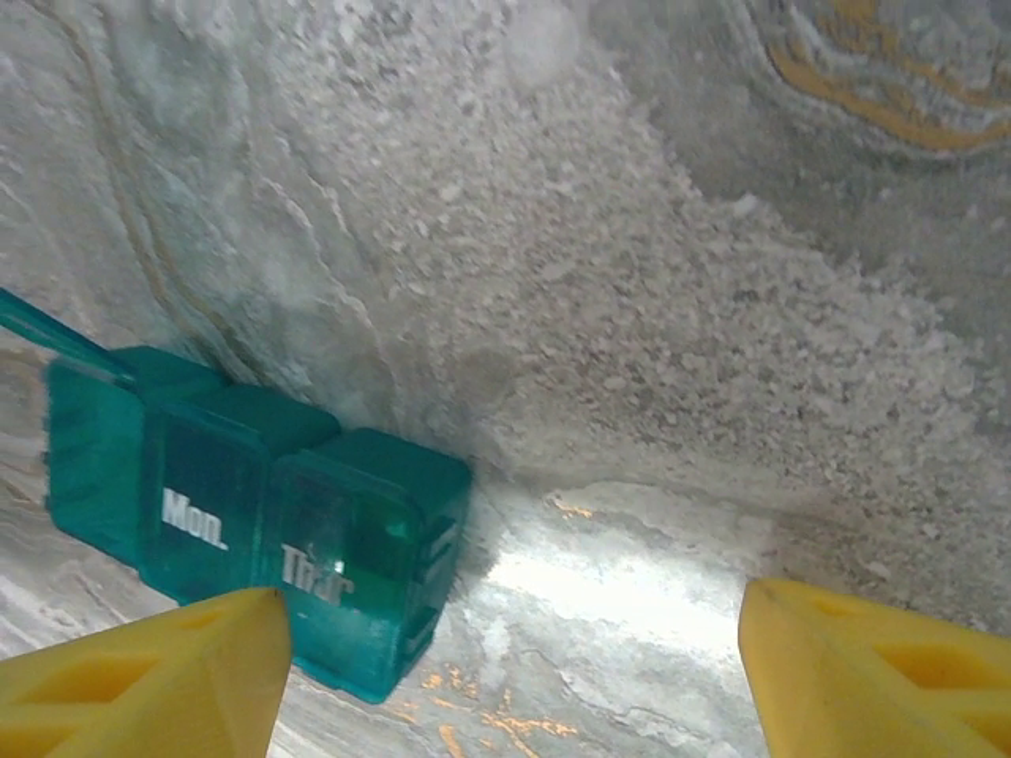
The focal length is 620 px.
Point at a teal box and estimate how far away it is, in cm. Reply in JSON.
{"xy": [258, 506], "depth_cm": 10.2}
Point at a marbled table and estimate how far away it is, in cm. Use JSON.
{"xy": [664, 316], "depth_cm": 9.6}
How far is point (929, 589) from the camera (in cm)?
9.0
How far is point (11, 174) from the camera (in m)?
0.142
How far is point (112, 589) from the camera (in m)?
0.160
